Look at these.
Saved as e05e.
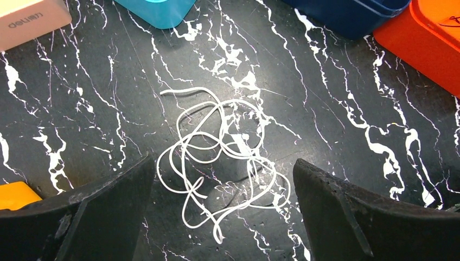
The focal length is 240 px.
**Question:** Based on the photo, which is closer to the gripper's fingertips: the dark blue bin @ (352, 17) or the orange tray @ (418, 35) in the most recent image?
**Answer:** the dark blue bin

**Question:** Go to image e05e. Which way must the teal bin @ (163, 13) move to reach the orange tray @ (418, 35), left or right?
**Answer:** right

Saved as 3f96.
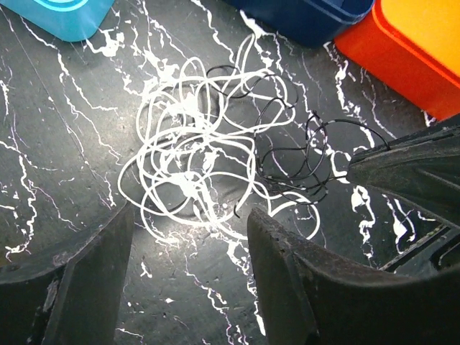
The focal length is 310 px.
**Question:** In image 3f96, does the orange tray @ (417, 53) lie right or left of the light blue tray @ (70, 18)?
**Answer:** right

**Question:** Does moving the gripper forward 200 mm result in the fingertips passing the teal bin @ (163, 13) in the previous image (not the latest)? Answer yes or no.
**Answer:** yes

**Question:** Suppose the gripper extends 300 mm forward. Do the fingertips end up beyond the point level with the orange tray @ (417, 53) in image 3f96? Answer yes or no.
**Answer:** yes

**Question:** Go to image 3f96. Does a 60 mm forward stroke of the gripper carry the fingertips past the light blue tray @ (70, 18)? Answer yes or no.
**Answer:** no

